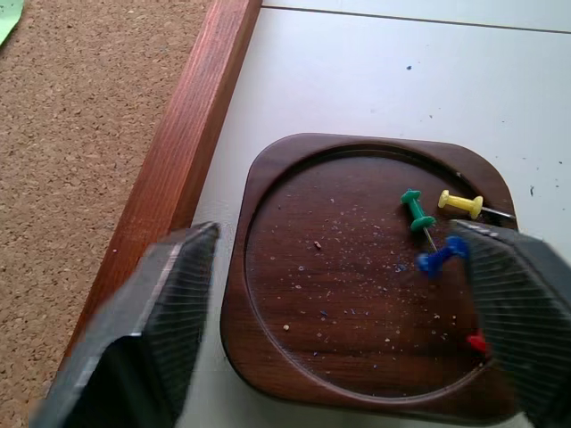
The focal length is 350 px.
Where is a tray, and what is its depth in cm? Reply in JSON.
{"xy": [268, 268], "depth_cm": 10.8}
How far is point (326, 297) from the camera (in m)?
0.105
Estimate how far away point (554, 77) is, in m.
0.149
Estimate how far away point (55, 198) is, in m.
0.119
